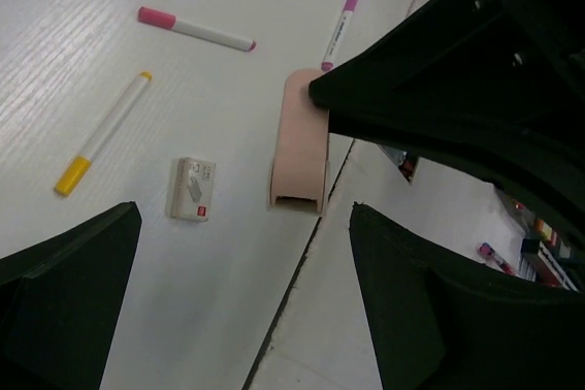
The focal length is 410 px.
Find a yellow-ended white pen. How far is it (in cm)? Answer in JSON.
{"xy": [76, 169], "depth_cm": 30.9}
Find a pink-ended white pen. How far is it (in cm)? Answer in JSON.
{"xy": [150, 17], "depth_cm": 35.5}
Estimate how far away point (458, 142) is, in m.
0.15
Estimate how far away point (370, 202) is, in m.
0.52
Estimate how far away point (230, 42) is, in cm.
40.6
